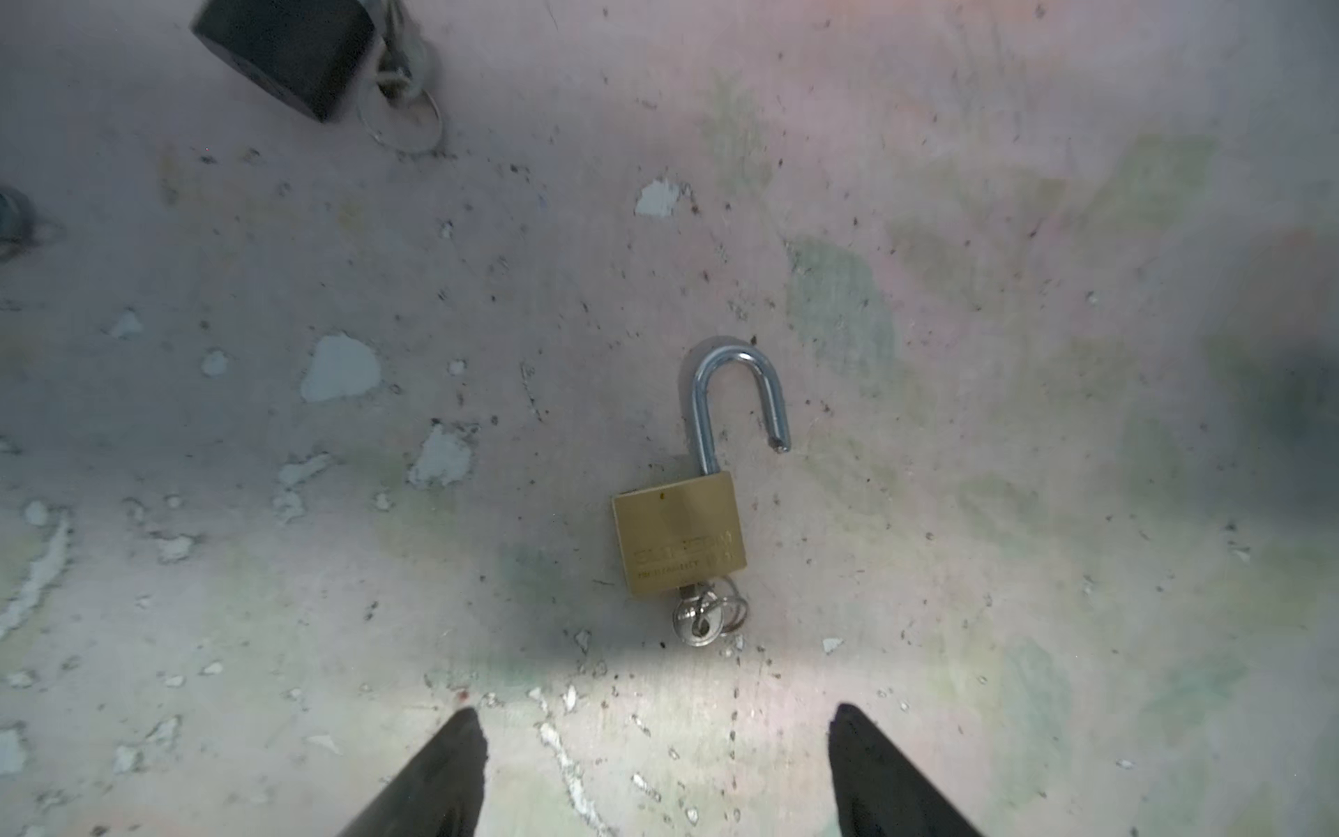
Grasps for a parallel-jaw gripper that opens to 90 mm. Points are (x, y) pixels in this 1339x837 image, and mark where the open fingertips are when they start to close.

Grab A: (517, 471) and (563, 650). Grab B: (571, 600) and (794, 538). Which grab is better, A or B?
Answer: B

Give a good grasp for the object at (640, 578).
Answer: [[660, 439], [693, 617]]

